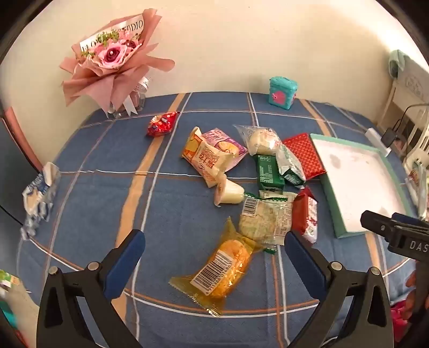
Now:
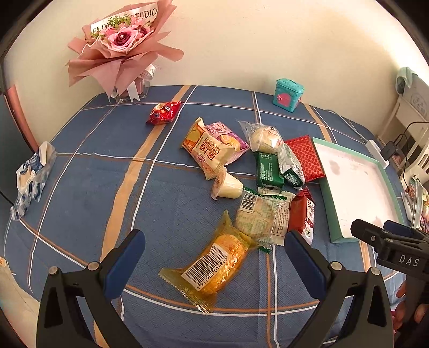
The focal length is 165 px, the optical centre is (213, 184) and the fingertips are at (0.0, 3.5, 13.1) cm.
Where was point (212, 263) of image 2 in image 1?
[218, 269]
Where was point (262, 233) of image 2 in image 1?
[266, 236]
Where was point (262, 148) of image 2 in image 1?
[260, 151]
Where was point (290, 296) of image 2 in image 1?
[297, 295]
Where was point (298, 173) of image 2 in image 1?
[297, 172]
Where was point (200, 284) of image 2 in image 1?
[209, 289]
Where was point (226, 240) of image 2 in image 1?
[230, 246]
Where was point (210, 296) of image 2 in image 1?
[219, 300]
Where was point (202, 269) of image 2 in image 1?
[209, 275]
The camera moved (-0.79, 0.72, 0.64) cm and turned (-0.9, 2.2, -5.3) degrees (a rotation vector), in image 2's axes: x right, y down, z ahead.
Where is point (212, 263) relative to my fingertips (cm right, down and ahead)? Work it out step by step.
In image 1: (218, 269)
Lens distortion: small
Without the rotation = (218, 269) rotated by (0.9, -2.2, 5.3) degrees = (204, 266)
Shift in x = 204 - 212 = -8 px, too small to triangulate
Depth by eye ≈ 14.9 cm
Right of the camera ≈ -0.1 cm
Down from the camera ≈ 7.8 cm
Offset = (right, down, depth) - fingertips = (-0.1, 7.8, 14.9) - (0.0, 3.5, 13.1) = (-0.1, 4.3, 1.8) cm
Between the fingers? no
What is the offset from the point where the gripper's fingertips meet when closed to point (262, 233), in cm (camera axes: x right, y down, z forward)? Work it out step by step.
In image 1: (266, 236)
Lens distortion: small
Without the rotation = (266, 236) rotated by (0.9, -2.2, 5.3) degrees = (254, 237)
Shift in x = 254 - 262 = -8 px, too small to triangulate
Depth by eye ≈ 18.8 cm
Right of the camera ≈ 6.0 cm
Down from the camera ≈ 6.1 cm
Offset = (right, down, depth) - fingertips = (6.0, 6.1, 18.8) - (0.0, 3.5, 13.1) = (6.0, 2.6, 5.7) cm
Between the fingers? no
